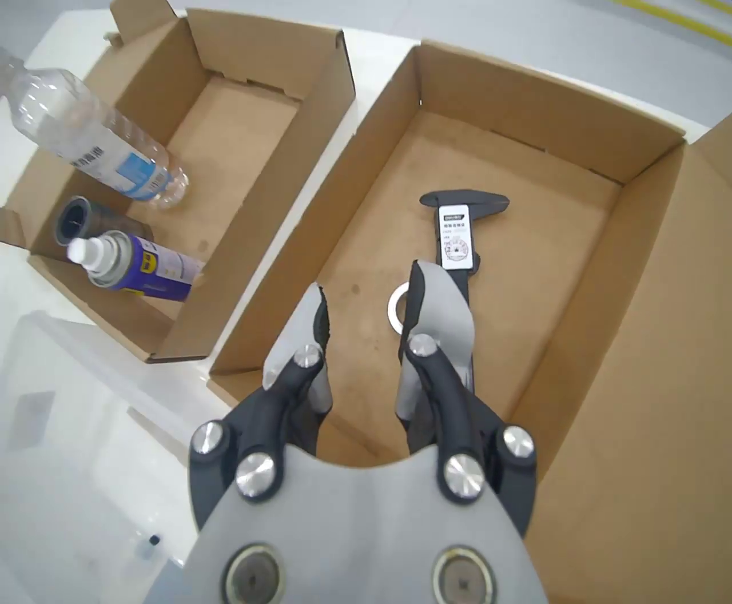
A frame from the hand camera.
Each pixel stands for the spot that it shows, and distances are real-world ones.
The distance of the spot at (416, 318) from the spot at (316, 100) is about 23 cm.
From the viewpoint of this photo, the spot at (416, 318) is 10 cm away.
Of the spot at (507, 202) and the spot at (138, 382), the more remote from the camera is the spot at (507, 202).
Of the spot at (559, 106) and the spot at (316, 100), the one sitting further away is the spot at (316, 100).
Of the pair the spot at (361, 38) and the spot at (331, 581), the one farther out is the spot at (361, 38).
Taking depth into account, the spot at (361, 38) and the spot at (331, 581) are 44 cm apart.
